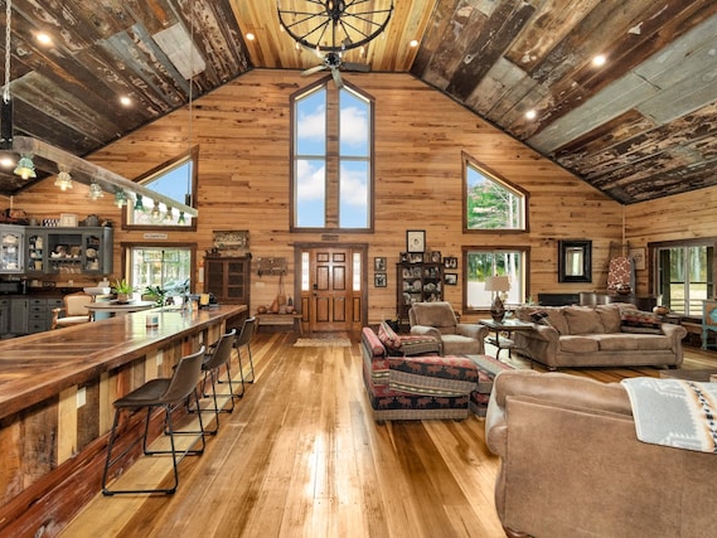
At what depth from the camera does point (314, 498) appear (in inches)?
87.2

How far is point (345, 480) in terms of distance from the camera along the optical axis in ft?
7.92

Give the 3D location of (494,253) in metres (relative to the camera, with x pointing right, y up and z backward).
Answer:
(3.09, 0.35, -8.56)

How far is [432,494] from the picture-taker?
7.46 feet

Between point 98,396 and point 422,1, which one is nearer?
point 98,396

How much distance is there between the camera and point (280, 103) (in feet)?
26.7

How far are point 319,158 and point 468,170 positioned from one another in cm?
337

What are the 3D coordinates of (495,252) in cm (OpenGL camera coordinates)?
(310, 37, -851)

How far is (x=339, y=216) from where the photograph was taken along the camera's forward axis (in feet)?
26.9

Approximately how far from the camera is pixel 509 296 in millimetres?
8684

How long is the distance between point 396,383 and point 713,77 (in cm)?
564

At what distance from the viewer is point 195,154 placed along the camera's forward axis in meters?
7.91

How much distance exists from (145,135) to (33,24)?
328 centimetres

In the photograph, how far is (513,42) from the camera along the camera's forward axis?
5932 millimetres

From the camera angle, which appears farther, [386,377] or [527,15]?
[527,15]

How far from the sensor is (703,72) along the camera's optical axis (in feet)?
15.9

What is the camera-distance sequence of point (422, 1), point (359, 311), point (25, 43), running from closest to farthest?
point (25, 43) < point (422, 1) < point (359, 311)

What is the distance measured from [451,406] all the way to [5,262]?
27.5 feet

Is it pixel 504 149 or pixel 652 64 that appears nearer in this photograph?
pixel 652 64

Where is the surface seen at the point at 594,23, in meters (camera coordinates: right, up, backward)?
(3.15, 3.29, -5.07)

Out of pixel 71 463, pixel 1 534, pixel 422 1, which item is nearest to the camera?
pixel 1 534

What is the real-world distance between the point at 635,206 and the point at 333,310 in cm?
701

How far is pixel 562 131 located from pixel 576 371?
184 inches
